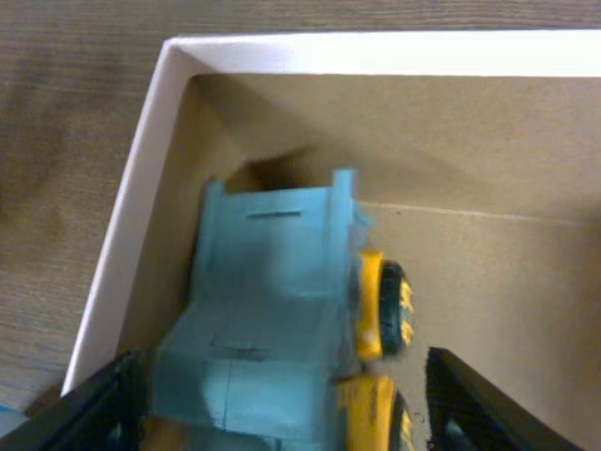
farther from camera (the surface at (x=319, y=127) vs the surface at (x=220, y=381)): The surface at (x=319, y=127)
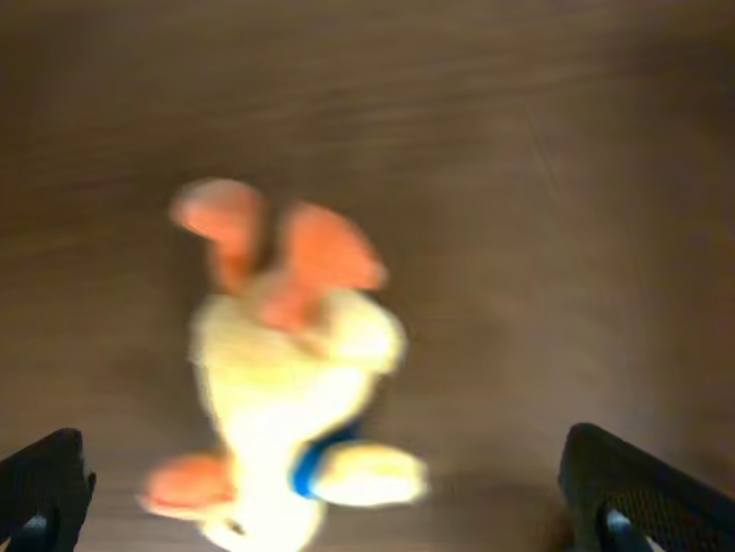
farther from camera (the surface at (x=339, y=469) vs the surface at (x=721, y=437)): The surface at (x=721, y=437)
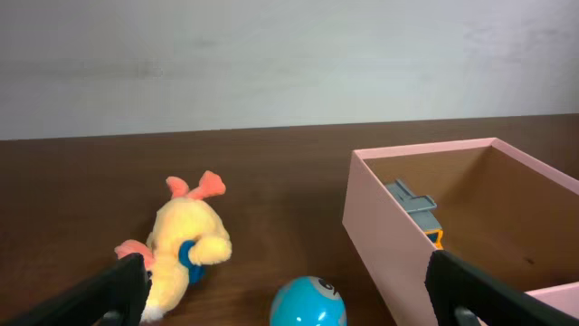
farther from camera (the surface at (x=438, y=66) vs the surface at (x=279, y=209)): The surface at (x=438, y=66)
